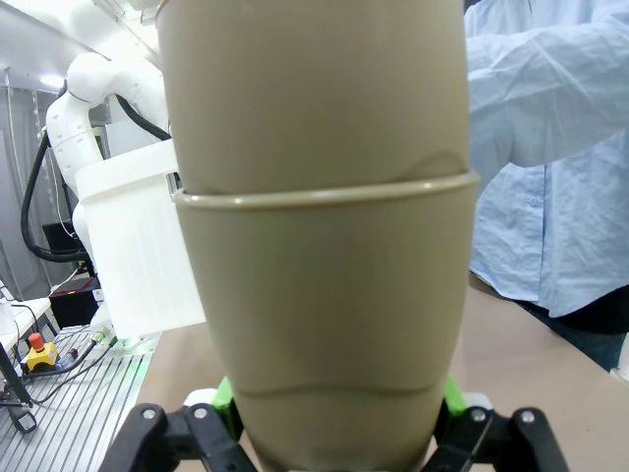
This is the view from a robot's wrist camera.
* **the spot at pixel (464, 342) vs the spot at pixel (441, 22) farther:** spot at pixel (464, 342)
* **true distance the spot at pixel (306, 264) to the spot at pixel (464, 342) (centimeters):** 41.5
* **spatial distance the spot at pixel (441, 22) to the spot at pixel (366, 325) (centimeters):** 5.8
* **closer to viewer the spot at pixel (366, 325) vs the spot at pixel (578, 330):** spot at pixel (366, 325)
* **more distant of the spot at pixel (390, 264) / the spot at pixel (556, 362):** spot at pixel (556, 362)
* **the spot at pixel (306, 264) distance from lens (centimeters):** 6.1
